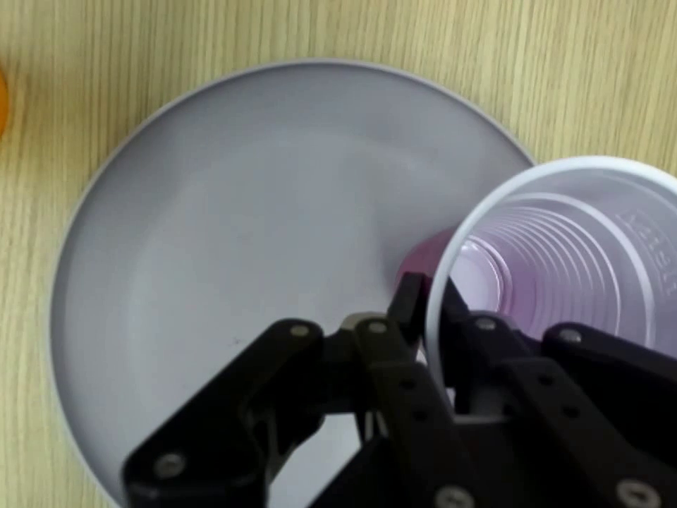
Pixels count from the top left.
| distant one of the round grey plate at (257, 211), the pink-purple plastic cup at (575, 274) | round grey plate |
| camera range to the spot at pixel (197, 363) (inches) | 10.3 |
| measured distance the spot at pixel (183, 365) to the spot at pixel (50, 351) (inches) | 2.5 |
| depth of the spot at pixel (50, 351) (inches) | 9.8 |
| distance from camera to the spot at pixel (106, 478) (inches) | 10.3 |
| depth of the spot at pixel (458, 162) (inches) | 10.2 |
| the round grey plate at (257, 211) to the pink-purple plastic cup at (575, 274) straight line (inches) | 5.7 |
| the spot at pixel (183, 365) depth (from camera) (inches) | 10.3 |
